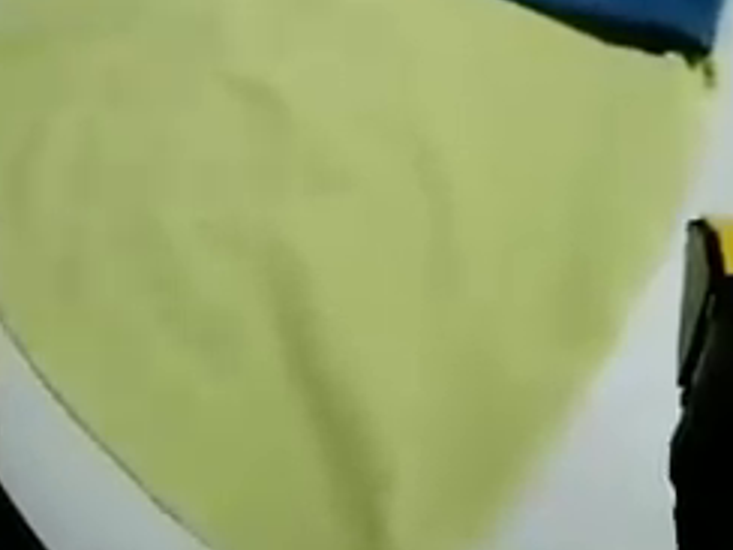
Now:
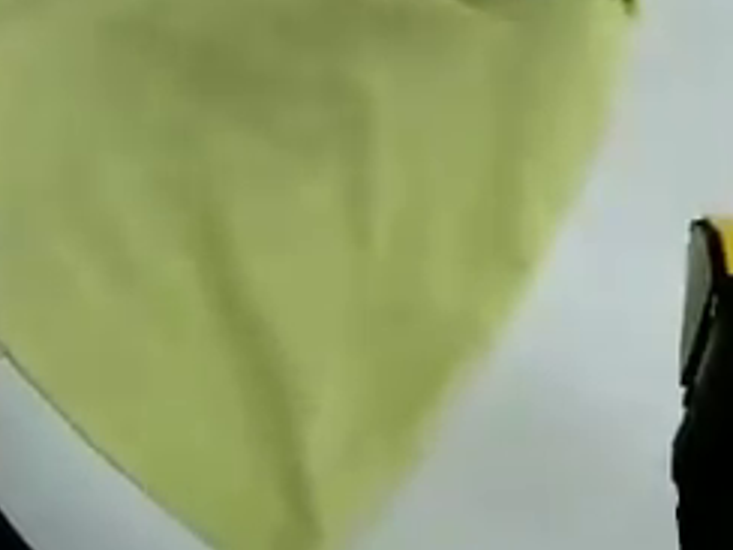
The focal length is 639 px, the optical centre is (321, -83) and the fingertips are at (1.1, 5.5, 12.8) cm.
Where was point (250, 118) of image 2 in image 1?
[316, 164]
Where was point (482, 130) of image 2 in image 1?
[560, 197]
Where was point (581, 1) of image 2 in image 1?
[661, 71]
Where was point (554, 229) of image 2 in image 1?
[632, 303]
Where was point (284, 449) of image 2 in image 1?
[364, 514]
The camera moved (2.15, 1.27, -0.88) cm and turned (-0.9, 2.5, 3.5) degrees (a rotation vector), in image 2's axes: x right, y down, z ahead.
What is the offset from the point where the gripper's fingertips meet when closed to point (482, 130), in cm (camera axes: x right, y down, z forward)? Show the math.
Same point in image 1: (560, 197)
Lens distortion: too large to triangulate
Depth: about 19.9 cm
Right of the camera: about 5.3 cm
Down from the camera: about 7.1 cm
Offset = (right, down, depth) - fingertips = (5.3, 7.1, 19.9) - (1.1, 5.5, 12.8) = (4.2, 1.6, 7.1) cm
Between the fingers? no
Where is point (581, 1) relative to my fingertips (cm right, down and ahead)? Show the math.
Same point in image 1: (661, 71)
Lens distortion: too large to triangulate
Depth: about 23.4 cm
Right of the camera: about 10.2 cm
Down from the camera: about 3.3 cm
Offset = (right, down, depth) - fingertips = (10.2, 3.3, 23.4) - (1.1, 5.5, 12.8) = (9.1, -2.2, 10.6) cm
Between the fingers? no
